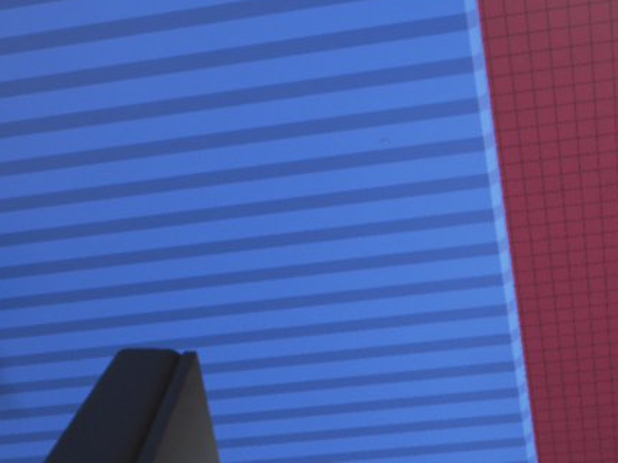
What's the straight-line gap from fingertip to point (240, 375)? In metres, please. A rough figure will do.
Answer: 0.13 m.
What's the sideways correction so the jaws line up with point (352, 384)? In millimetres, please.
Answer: Left by 24 mm.
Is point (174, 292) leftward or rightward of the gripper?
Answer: Left.
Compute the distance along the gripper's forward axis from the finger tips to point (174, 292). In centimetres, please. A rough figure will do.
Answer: 9 cm.
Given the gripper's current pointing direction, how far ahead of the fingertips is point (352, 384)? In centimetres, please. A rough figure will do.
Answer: 9 cm.
